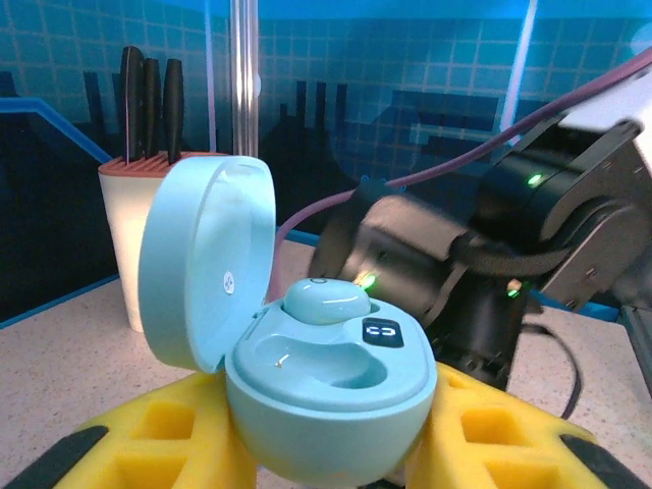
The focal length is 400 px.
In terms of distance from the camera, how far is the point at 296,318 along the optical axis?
0.288 ft

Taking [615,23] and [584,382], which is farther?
[615,23]

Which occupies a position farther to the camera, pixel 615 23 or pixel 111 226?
pixel 615 23

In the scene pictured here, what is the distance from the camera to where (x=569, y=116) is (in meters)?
0.22

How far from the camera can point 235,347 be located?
0.07 m

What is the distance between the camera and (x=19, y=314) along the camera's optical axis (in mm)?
533

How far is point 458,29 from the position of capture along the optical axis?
2.010 ft

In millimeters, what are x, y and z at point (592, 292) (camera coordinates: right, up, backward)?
(128, -24, -188)

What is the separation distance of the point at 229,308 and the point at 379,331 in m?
0.03

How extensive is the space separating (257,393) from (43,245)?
2.011ft

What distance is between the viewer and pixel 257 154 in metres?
0.85

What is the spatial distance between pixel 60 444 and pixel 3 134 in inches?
22.30

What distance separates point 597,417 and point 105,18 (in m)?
0.78

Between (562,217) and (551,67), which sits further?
(551,67)

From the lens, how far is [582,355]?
495mm

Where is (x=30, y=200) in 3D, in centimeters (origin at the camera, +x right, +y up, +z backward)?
(-38.8, 5.7, -51.4)

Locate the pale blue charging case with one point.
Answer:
(328, 380)

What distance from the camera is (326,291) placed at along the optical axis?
3.54 inches
